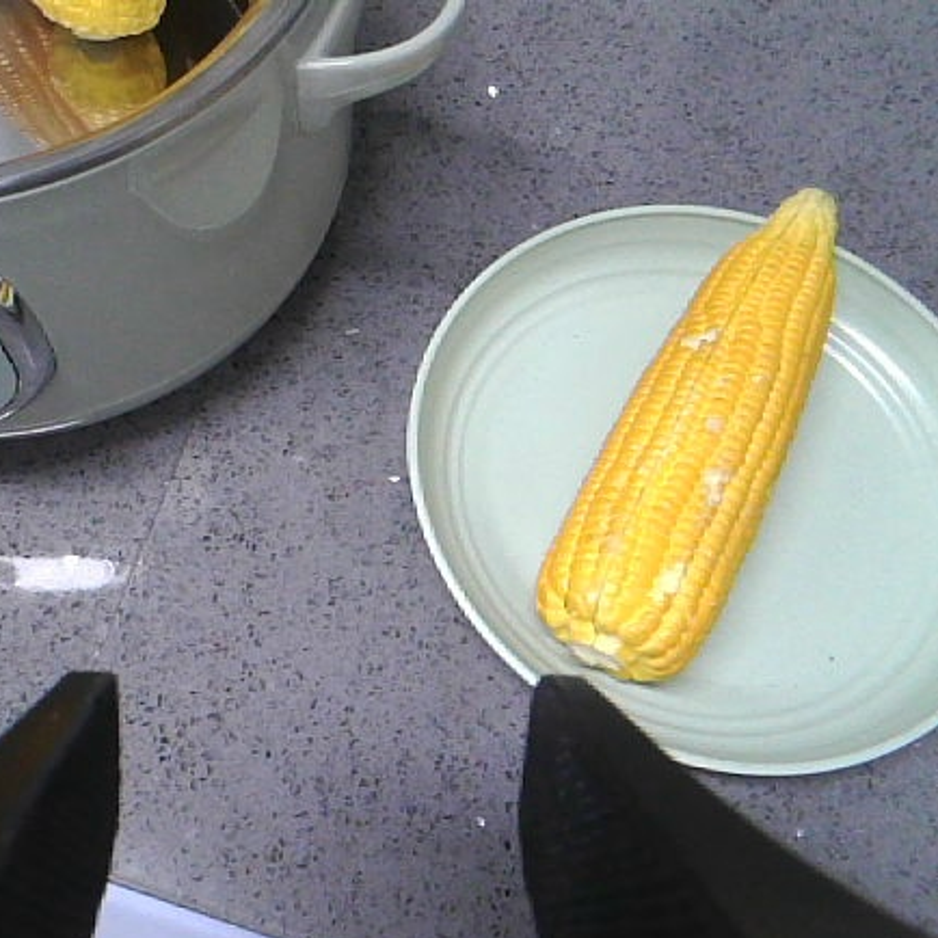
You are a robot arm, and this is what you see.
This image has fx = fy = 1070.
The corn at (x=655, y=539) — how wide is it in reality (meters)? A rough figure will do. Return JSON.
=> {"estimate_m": 0.05}
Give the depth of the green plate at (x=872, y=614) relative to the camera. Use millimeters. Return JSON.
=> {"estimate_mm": 344}
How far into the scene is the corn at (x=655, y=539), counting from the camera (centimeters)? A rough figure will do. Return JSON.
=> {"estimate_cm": 31}
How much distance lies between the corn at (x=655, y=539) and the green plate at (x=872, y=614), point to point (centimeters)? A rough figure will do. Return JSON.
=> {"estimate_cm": 9}
